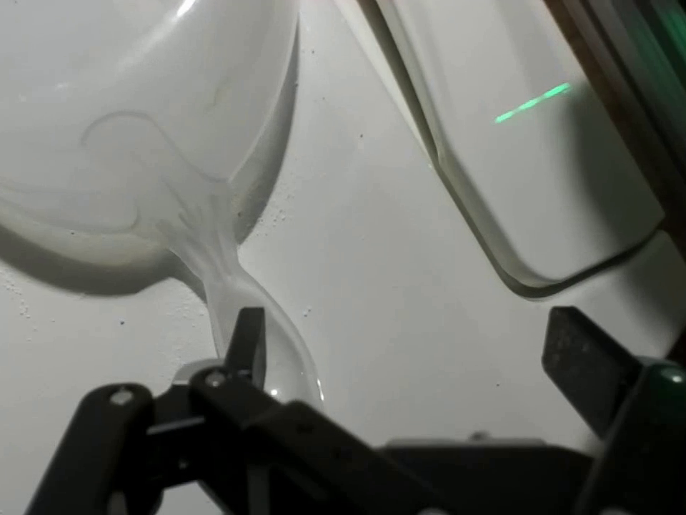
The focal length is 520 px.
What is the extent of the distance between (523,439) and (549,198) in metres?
0.112

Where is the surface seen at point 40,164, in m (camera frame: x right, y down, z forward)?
(-0.099, -0.031, 0.166)

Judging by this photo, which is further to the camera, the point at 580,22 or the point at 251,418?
the point at 580,22

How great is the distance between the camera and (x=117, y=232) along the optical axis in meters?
0.204

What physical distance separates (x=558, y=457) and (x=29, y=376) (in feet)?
0.724

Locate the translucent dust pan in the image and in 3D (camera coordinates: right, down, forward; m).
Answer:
[77, 107], at (-0.084, -0.047, 0.160)

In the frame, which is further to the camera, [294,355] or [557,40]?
[557,40]

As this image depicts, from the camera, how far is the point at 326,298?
0.236 meters

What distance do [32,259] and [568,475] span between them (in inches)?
8.73

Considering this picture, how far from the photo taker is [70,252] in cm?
22.4

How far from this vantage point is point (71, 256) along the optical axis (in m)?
0.224

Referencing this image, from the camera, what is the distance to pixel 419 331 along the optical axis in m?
0.240

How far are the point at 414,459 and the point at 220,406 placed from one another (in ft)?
0.128

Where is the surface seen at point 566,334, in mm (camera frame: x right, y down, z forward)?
(63, 22, 153)

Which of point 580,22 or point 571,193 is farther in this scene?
point 580,22

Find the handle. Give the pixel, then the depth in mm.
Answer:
(234,286), 230 mm

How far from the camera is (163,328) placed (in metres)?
0.230

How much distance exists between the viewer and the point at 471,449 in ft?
0.318

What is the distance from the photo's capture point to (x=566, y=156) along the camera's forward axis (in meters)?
0.254
